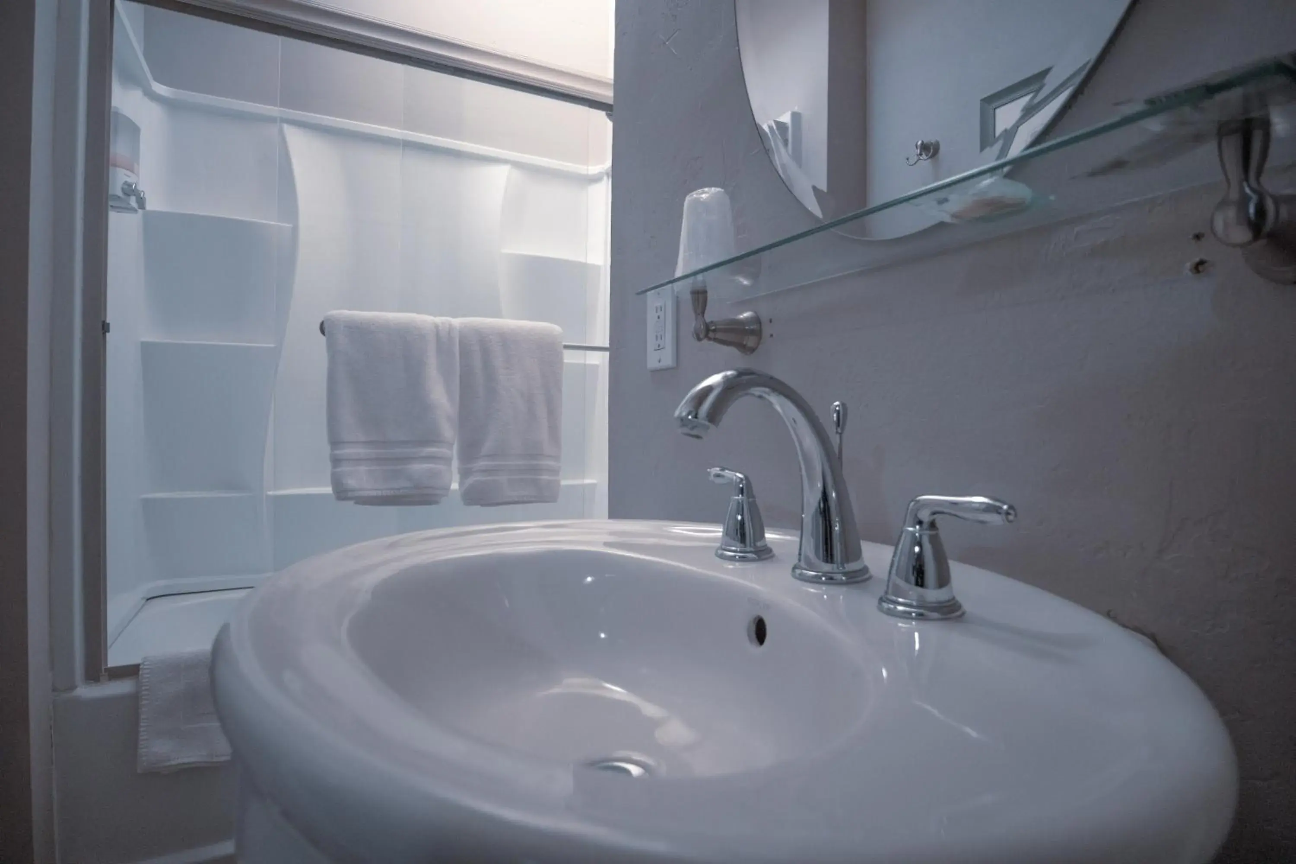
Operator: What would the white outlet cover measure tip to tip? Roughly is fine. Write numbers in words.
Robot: eleven centimetres
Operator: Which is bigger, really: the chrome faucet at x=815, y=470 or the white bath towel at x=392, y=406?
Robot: the white bath towel
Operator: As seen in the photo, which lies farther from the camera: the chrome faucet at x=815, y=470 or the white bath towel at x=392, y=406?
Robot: the white bath towel
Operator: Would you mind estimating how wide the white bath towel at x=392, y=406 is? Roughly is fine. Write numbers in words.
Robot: twenty-three centimetres
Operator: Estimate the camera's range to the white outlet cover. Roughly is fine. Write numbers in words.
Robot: one hundred six centimetres
